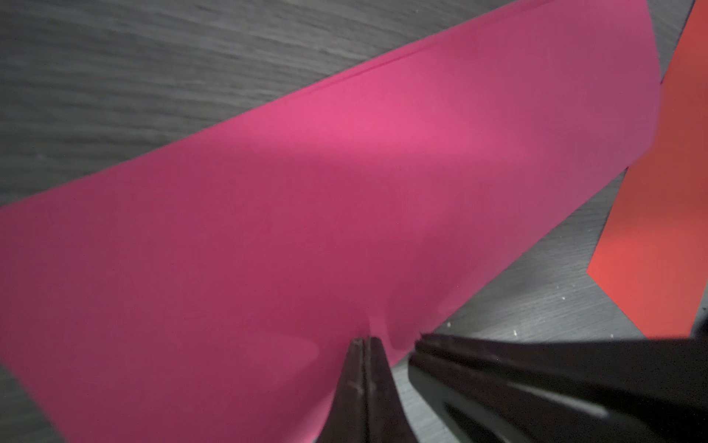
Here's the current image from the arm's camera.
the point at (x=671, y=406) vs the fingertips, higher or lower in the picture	lower
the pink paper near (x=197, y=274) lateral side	left
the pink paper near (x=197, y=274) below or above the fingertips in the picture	above
